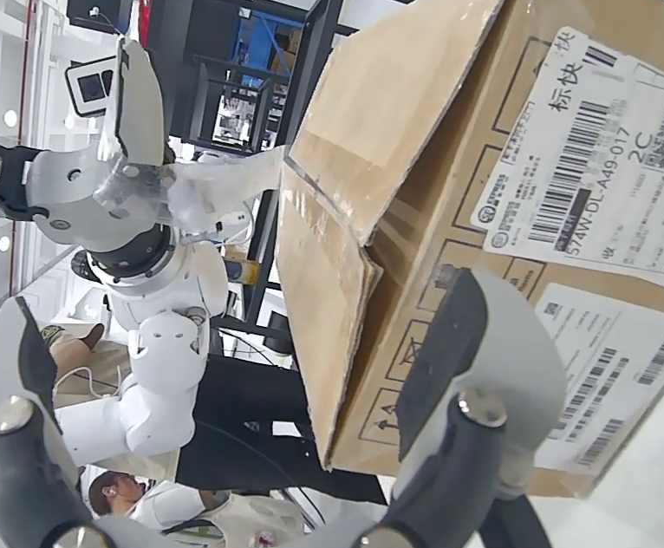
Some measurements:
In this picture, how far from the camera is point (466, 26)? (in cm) 16.6 centimeters
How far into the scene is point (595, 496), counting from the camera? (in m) 0.267 meters
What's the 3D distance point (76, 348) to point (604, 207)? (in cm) 116.0 centimeters
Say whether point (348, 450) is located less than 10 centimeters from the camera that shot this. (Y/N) N
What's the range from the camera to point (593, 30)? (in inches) 6.3 inches
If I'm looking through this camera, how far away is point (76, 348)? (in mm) 1011 millimeters
